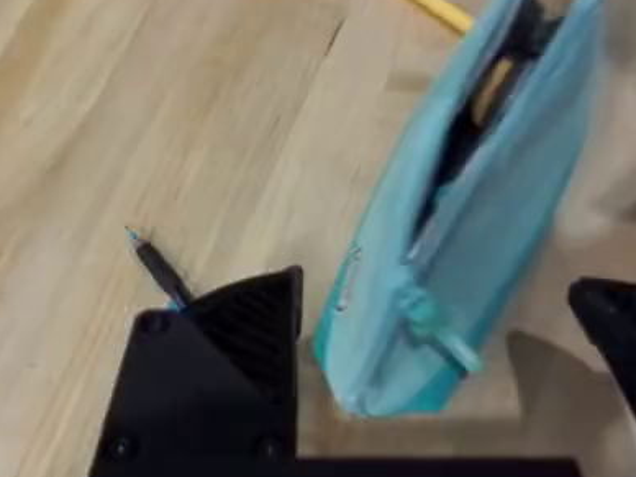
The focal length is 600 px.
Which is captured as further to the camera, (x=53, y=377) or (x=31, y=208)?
(x=31, y=208)

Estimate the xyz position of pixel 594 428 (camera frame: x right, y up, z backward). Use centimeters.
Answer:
(13.5, -9.3, -29.4)

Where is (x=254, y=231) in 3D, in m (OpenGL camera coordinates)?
(-0.038, 0.004, -0.354)

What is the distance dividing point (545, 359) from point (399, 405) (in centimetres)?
8.2

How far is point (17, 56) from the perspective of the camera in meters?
0.428

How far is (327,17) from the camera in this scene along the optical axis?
1.328 ft

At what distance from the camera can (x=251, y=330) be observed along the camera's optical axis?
16.7 cm

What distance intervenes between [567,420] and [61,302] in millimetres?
288

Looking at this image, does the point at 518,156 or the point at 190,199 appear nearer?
the point at 518,156

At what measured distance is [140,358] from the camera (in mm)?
155

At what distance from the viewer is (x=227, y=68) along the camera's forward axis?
400mm

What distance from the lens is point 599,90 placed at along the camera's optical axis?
0.360 m

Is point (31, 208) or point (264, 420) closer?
point (264, 420)

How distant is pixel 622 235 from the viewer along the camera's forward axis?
32.7cm

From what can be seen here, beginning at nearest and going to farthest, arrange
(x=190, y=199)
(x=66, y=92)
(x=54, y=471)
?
1. (x=54, y=471)
2. (x=190, y=199)
3. (x=66, y=92)

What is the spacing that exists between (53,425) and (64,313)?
0.064 m

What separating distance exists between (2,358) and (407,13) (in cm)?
33.2

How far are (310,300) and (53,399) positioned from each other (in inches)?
6.17

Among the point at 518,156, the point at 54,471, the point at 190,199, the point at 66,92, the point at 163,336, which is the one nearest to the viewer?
the point at 163,336

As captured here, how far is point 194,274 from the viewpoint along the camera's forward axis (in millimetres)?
350

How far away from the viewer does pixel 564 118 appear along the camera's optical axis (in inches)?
11.40

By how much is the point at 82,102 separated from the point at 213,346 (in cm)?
30.5

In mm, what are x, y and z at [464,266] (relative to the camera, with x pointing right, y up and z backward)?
(66, -13, -271)
